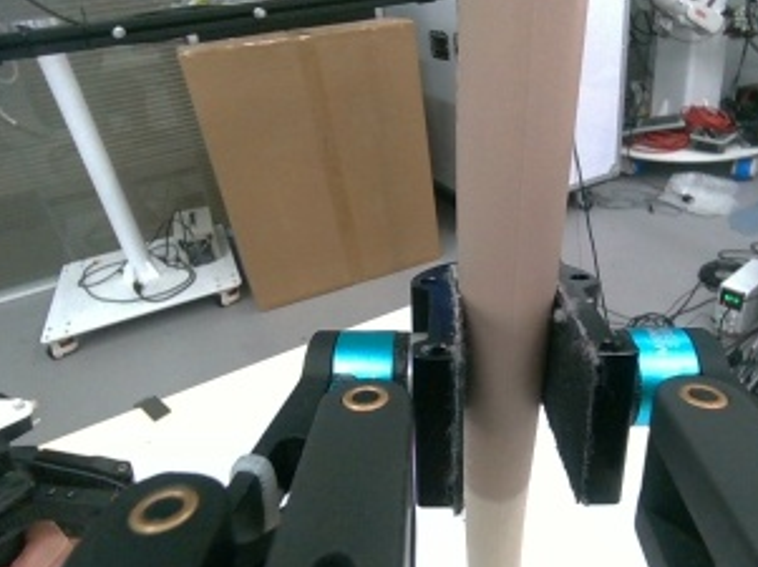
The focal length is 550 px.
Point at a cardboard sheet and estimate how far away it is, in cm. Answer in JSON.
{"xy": [311, 149], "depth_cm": 187.8}
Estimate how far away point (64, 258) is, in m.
2.357
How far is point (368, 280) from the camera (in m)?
2.167
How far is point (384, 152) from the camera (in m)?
2.000
